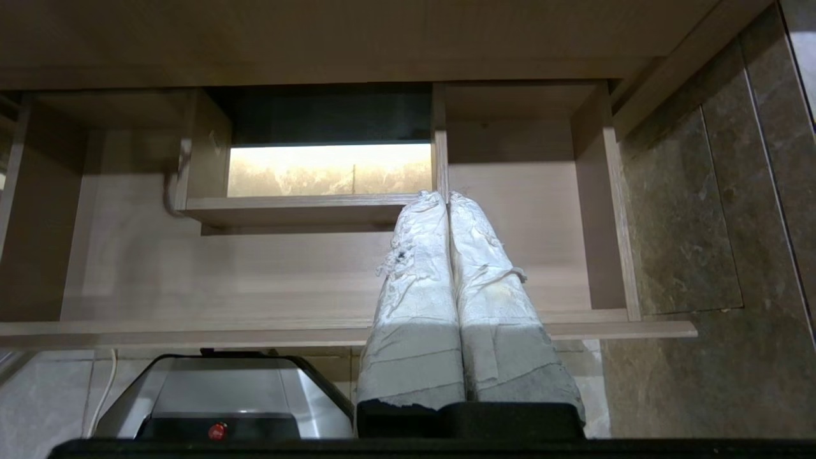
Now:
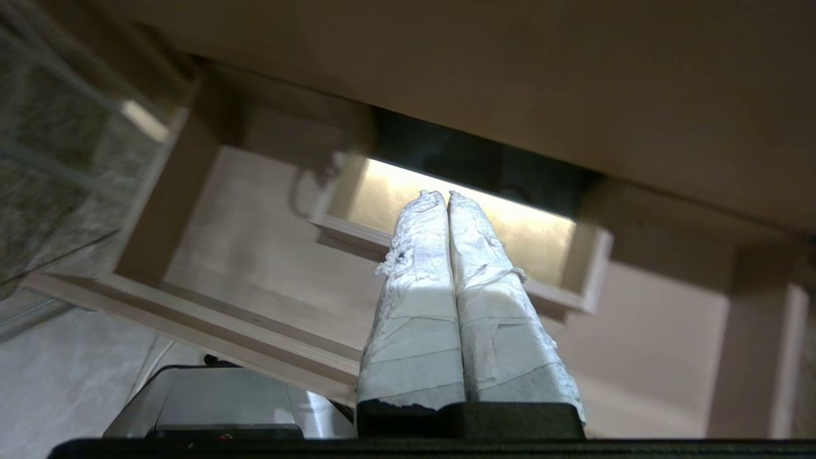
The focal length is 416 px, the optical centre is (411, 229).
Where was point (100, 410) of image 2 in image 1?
out of view
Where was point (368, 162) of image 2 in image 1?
[231, 149]
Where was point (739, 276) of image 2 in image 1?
[577, 141]
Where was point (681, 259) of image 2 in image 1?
[528, 143]
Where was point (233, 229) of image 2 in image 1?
[116, 250]
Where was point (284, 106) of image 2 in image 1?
[130, 121]
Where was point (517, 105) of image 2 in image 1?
[299, 34]
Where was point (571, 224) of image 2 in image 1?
[430, 146]
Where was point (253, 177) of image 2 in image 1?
[122, 196]
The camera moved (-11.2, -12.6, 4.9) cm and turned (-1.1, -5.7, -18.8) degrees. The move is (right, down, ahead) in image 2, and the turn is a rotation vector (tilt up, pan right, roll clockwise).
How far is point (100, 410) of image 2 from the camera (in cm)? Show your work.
Same point in image 1: out of view, so can't triangulate
Estimated depth ≈ 85.2 cm
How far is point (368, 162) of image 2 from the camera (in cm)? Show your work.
Same point in image 1: (231, 149)
Lens distortion: small
Corrected for the turn = (231, 149) rotated by (1.1, 5.7, 18.8) degrees = (312, 98)
Shift in y = 98 - 162 = -64 px
Pixels from centre = 98 - 229 = -131 px
Depth = (focal length · move down - pixels from centre · move ahead) / shift = (416 · (-12.6) - (-131) · 4.9) / (-64) = (-5241.6 - (-641.9)) / (-64) = -4599.7 / (-64) = 71.9 cm
